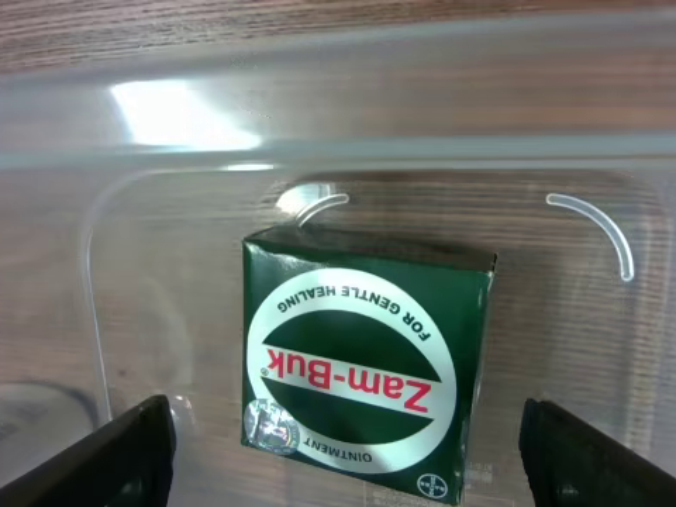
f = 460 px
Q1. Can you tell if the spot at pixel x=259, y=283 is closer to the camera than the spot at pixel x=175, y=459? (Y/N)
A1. Y

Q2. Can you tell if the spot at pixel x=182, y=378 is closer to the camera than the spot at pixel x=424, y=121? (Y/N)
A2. N

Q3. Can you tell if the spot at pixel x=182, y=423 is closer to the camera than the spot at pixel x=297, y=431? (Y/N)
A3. N

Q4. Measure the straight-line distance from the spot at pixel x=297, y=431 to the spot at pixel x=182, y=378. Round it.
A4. Roughly 7 cm

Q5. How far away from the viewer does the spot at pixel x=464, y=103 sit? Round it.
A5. Roughly 12 cm

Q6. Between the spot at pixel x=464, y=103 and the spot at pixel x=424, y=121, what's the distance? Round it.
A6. Roughly 1 cm

